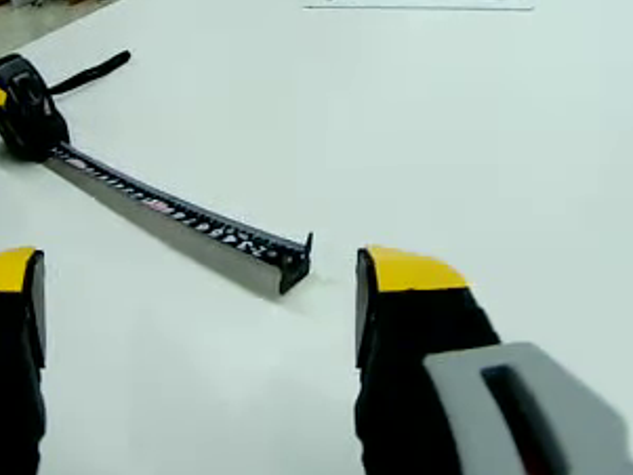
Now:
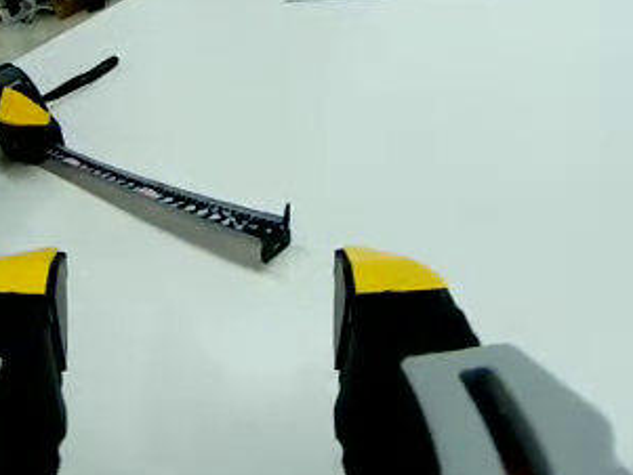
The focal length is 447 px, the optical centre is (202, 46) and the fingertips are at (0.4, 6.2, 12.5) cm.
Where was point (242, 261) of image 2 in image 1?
[259, 290]
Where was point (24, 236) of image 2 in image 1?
[20, 235]
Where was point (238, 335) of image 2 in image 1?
[252, 367]
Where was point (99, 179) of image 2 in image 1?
[106, 185]
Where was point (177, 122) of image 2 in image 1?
[190, 128]
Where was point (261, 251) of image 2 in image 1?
[280, 281]
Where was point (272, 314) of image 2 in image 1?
[290, 345]
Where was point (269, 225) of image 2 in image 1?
[289, 253]
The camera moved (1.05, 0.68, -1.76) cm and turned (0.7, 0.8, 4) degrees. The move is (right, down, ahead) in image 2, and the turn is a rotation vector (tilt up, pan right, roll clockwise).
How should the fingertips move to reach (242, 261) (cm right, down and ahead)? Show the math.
Same point in image 1: (259, 290)
Lens distortion: too large to triangulate
Depth ≈ 21.0 cm
Right of the camera ≈ 2.1 cm
Down from the camera ≈ 11.1 cm
Offset = (right, down, depth) − fingertips = (2.1, 11.1, 21.0) − (0.4, 6.2, 12.5) = (1.7, 4.9, 8.5) cm
Between the fingers? no
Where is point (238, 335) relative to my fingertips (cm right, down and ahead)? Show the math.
Same point in image 1: (252, 367)
Lens distortion: too large to triangulate
Depth ≈ 16.7 cm
Right of the camera ≈ 1.6 cm
Down from the camera ≈ 12.8 cm
Offset = (right, down, depth) − fingertips = (1.6, 12.8, 16.7) − (0.4, 6.2, 12.5) = (1.2, 6.6, 4.2) cm
Between the fingers? no
